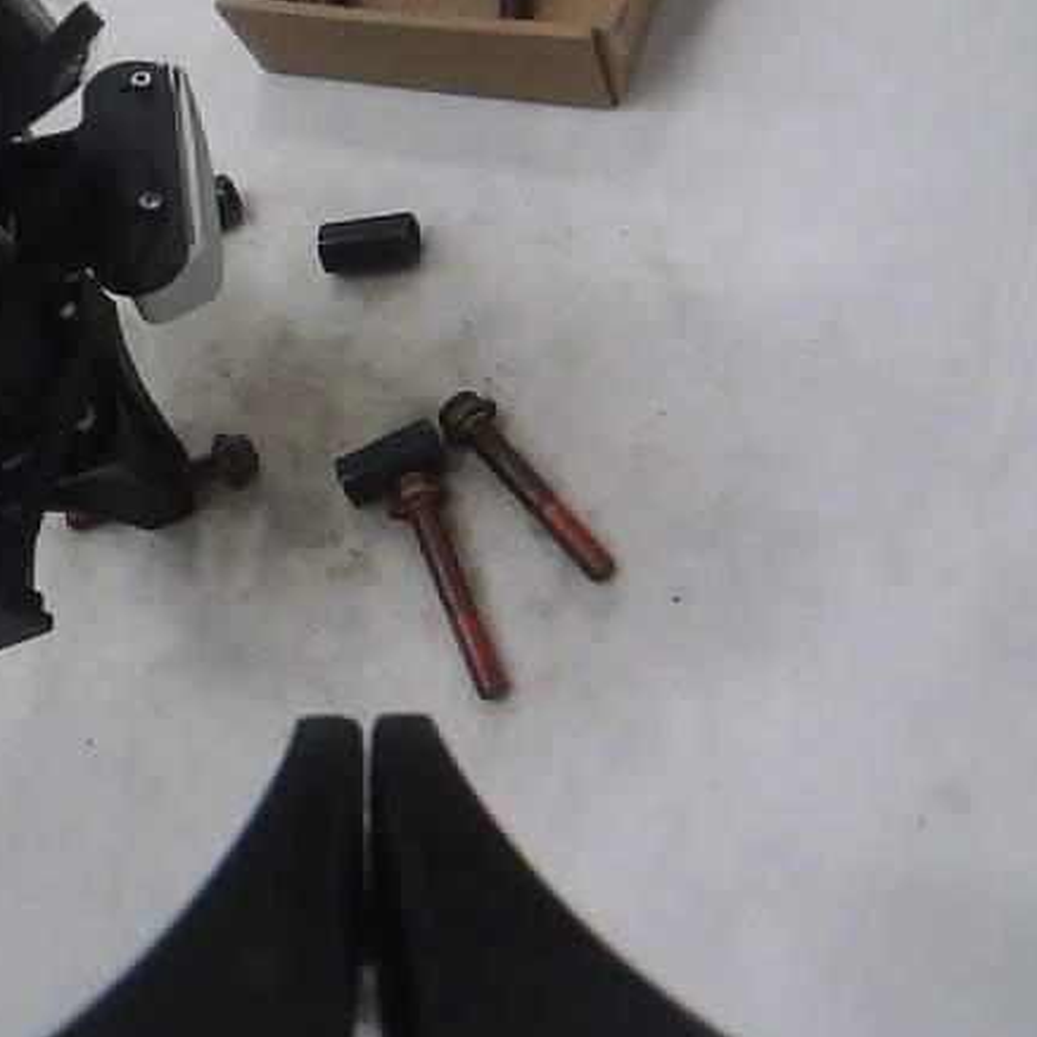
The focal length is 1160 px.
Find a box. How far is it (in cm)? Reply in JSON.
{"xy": [423, 53], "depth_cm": 41.4}
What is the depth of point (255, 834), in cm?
9.0
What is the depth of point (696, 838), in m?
0.314
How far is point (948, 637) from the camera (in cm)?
31.1
